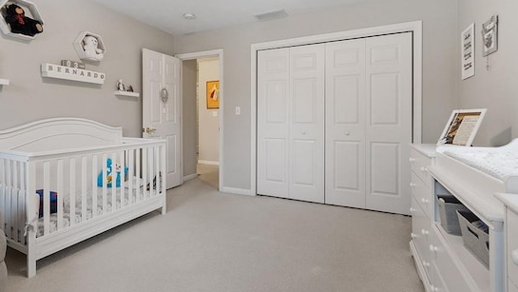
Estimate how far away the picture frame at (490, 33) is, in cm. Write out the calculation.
Opposite edges: (490, 16), (490, 54)
Physical size ~ 26.1 cm
Size in pixels = 54 - 16 = 38 px
Focal length ~ 270 px
Depth = focal length * physical size / size in pixels = 270 * 26.1 / 38 = 185.4 cm
